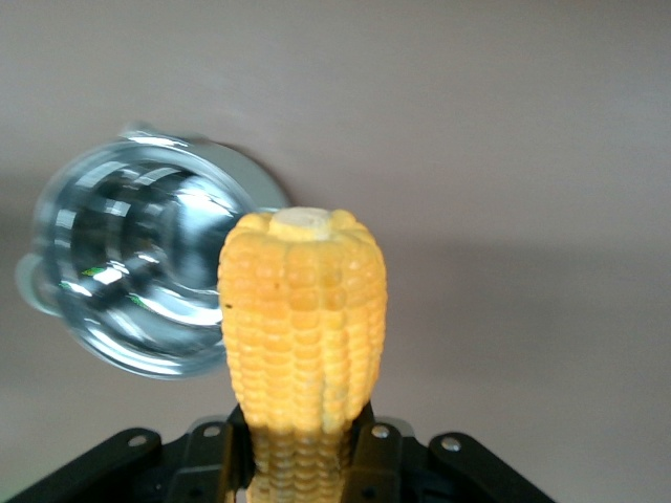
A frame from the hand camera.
In this image, which is closer: the shiny pot at column 143, row 278 or the corn at column 302, row 315? -> The corn
In this image, which is closer: pixel column 367, row 394 or pixel column 374, row 238? -> Pixel column 367, row 394
In this image, which is closer: pixel column 312, row 80 or pixel column 372, row 480? -> Pixel column 372, row 480
In this image, which is closer: pixel column 201, row 451 or pixel column 240, row 55? -> Pixel column 201, row 451
What's the range from the camera to pixel column 136, row 283? -> Roughly 0.484 m
Please estimate how far the shiny pot at column 143, row 278 lies from the corn at column 302, row 315. -> Roughly 0.443 m
